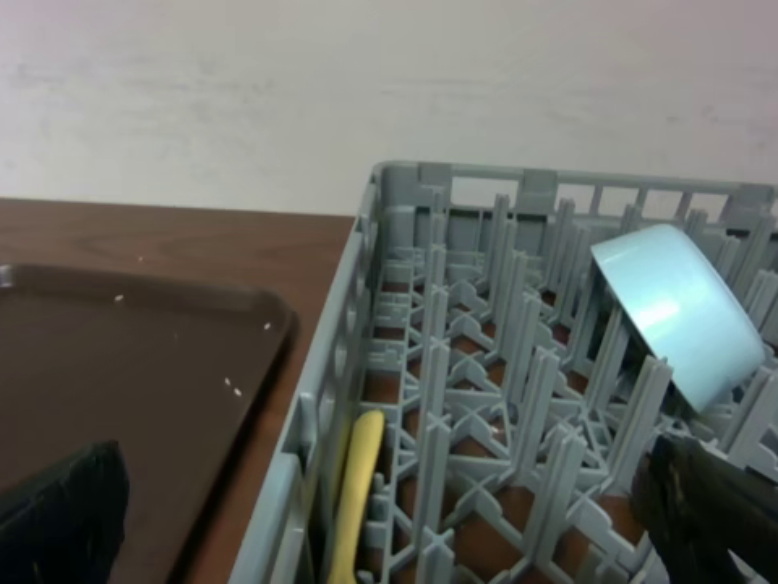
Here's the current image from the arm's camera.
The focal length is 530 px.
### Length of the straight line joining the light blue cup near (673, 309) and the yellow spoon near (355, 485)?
191 millimetres

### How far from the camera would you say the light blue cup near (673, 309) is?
280 millimetres

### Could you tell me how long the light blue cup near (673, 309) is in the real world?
104 millimetres

